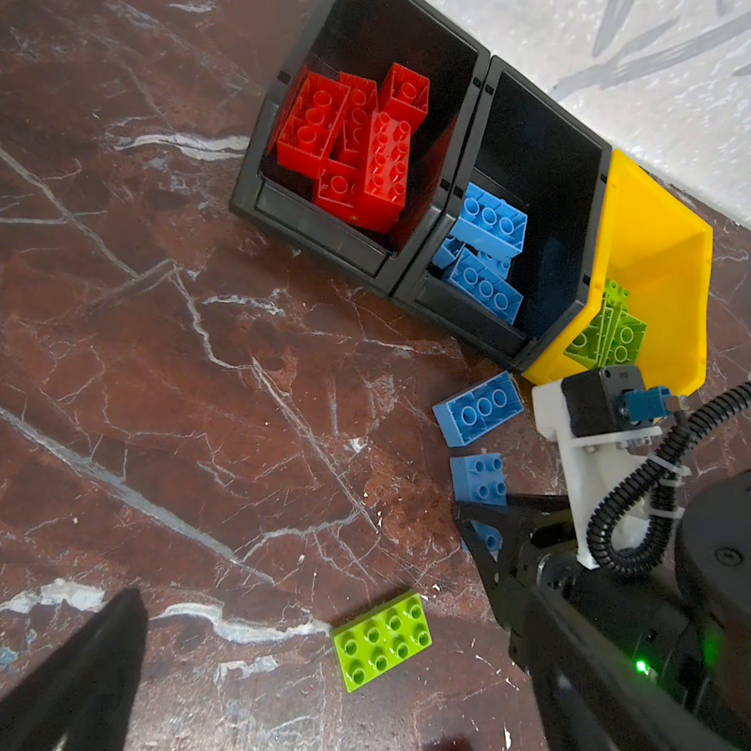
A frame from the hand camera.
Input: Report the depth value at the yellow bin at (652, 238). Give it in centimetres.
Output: 38.1 cm
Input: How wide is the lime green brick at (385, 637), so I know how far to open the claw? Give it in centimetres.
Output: 3.5 cm
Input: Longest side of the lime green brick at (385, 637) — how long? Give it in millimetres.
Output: 62 mm
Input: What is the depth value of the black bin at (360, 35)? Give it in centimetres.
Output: 31.9 cm
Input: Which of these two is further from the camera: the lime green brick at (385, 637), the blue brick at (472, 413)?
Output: the blue brick
